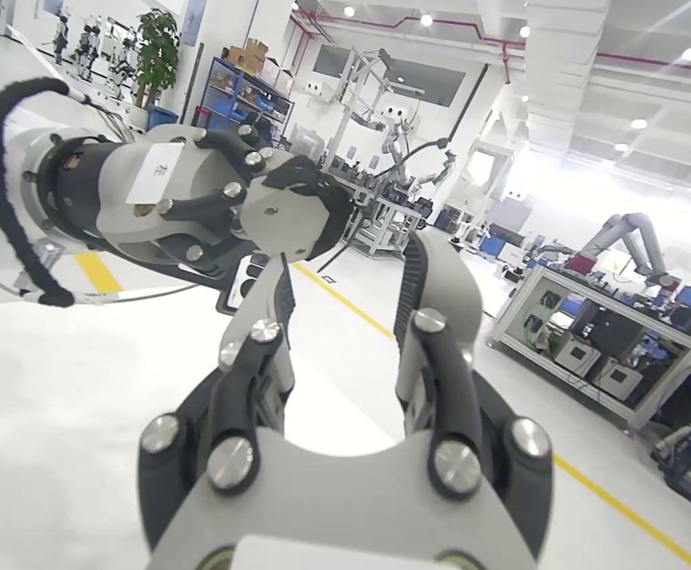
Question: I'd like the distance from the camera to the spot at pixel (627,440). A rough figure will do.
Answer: Looks like 238 centimetres.

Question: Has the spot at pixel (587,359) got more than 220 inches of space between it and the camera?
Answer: No

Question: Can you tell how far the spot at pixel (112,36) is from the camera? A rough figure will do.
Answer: About 478 centimetres from the camera.

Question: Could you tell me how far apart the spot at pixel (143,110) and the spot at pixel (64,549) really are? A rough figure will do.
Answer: ~608 centimetres

